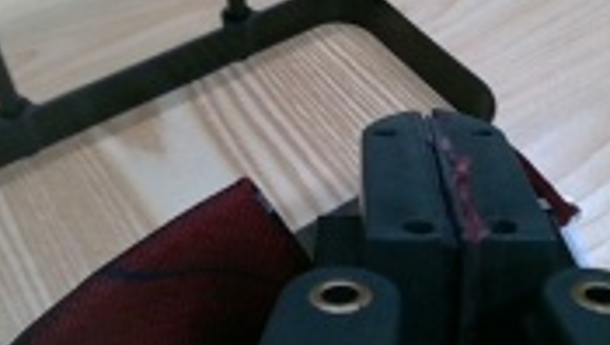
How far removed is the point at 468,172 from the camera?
9.5 centimetres

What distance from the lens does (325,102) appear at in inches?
11.69

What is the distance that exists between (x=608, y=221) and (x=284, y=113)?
12.7 cm

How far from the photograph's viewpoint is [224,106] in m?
0.296

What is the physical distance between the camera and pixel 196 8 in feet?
1.138

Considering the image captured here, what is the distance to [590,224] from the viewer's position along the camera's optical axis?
27.0 cm

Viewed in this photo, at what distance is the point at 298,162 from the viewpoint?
27.9cm

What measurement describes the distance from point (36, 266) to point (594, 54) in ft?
0.794

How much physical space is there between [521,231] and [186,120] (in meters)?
0.222

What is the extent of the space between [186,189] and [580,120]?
0.522ft

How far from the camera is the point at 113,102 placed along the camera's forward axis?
0.286 metres

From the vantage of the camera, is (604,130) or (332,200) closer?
(332,200)

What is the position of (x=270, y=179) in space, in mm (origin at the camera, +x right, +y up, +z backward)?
(-12, -2, -273)

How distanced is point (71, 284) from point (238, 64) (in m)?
0.111

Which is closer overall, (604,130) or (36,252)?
(36,252)

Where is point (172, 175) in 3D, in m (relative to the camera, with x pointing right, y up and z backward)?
(-0.047, -0.001, -0.274)

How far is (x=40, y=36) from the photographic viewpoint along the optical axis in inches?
13.17

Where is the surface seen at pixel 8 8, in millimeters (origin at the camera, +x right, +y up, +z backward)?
(-133, 74, -347)

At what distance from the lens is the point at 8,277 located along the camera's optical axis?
0.250m

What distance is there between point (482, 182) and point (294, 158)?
189 mm
